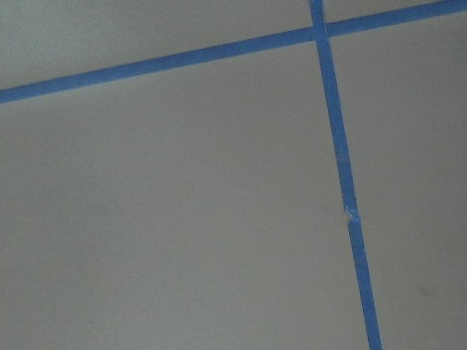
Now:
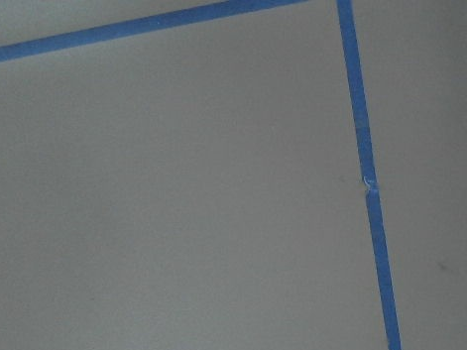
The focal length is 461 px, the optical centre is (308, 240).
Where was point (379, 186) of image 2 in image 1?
[360, 216]
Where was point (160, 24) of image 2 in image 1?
[153, 67]
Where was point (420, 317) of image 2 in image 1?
[403, 339]
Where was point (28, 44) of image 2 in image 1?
[31, 86]
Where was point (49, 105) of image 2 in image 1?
[50, 143]
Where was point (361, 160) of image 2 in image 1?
[343, 190]
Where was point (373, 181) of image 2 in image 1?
[354, 211]
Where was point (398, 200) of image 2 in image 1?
[378, 228]
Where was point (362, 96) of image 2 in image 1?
[343, 131]
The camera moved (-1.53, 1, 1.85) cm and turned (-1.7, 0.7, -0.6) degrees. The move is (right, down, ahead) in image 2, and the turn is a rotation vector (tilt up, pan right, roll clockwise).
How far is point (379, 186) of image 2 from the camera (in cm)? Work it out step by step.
In image 1: (360, 216)
Lens distortion: small
Corrected for the turn = (360, 216) rotated by (1.7, -0.7, 0.6) degrees = (355, 203)
Parallax in x = 355 - 379 = -24 px
Pixels from centre = 355 - 308 = 47 px
Depth = (focal length * move right - pixels from centre * move ahead) / parallax = (461 * (-1.53) - 47 * 1.85) / (-24) = (-705.33 - 86.95) / (-24) = -792.28 / (-24) = 33.0 cm
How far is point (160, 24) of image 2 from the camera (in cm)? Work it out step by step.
In image 1: (153, 67)
Lens distortion: small
Corrected for the turn = (153, 67) rotated by (1.7, -0.7, 0.6) degrees = (147, 49)
Parallax in y = 49 - 24 = 25 px
Pixels from centre = 49 - 240 = -191 px
Depth = (focal length * move down - pixels from centre * move ahead) / parallax = (461 * 1 - (-191) * 1.85) / 25 = (461 - (-353.35)) / 25 = 814.35 / 25 = 32.6 cm
